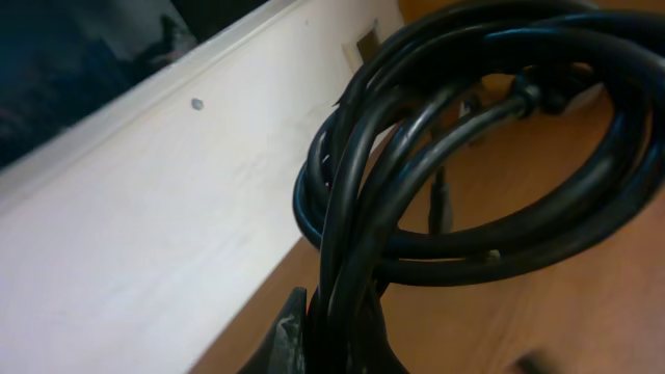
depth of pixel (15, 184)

39.1 centimeters.

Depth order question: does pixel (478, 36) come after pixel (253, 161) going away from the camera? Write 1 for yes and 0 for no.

0

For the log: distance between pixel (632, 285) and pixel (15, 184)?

73.3 centimeters.

